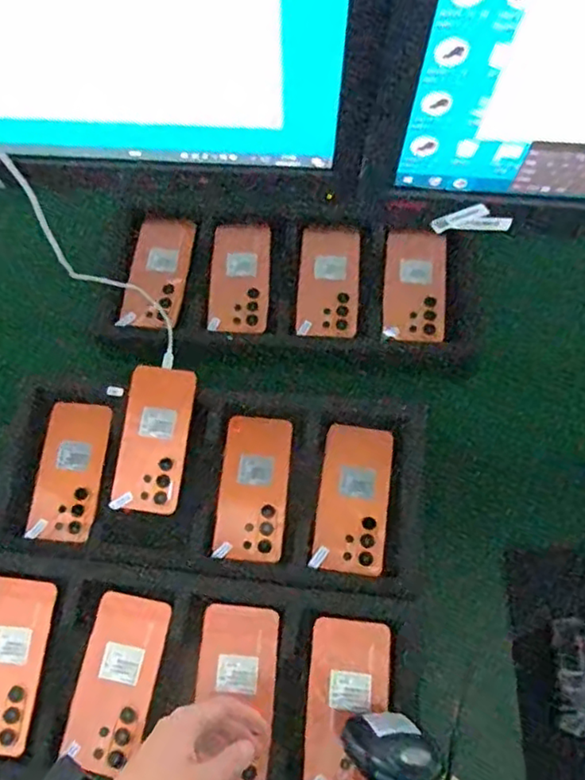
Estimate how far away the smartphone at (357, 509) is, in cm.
72.1
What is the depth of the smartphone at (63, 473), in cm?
75.2
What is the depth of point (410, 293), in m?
0.808
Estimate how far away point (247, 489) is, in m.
0.723
